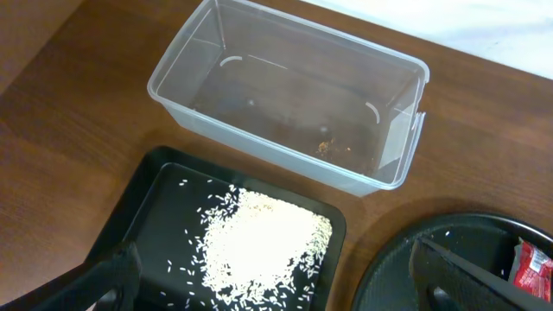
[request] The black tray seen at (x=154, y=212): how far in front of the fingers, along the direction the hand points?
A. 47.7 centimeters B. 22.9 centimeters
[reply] B.
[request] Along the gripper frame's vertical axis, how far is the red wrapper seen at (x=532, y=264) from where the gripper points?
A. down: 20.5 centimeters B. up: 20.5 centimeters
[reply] A.
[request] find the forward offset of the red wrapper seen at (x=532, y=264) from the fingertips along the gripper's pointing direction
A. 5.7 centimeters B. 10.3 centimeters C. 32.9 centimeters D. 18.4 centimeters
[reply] D.
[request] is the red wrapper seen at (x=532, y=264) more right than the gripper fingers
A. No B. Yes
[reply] B.
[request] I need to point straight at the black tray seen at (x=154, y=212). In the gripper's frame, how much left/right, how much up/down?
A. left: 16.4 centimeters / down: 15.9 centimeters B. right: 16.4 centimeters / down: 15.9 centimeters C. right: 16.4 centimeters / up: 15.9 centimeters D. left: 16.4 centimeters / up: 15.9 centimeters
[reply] A.
